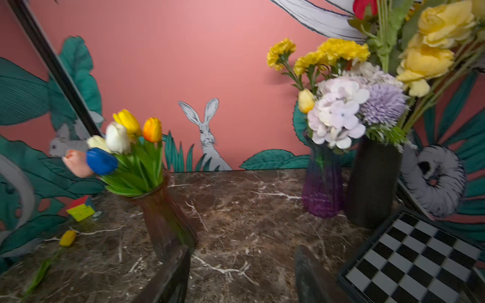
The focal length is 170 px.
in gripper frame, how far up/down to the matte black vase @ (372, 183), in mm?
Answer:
125 down
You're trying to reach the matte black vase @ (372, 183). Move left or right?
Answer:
right
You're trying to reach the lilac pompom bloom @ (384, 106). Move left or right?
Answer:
right
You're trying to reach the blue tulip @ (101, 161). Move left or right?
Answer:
left
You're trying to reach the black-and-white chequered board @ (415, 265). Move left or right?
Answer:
right
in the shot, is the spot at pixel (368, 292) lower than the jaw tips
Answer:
yes
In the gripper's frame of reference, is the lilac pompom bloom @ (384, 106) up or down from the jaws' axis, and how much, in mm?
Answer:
37 up
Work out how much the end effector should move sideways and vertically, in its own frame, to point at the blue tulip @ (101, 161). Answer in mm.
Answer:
211 to the left / 34 down
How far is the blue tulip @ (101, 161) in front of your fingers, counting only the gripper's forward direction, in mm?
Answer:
161
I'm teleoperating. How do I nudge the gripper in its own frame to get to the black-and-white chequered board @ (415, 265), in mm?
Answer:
316 to the right / 215 down / 131 forward
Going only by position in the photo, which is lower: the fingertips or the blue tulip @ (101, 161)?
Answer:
the fingertips
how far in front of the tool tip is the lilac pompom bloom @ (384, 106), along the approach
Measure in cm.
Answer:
19.4
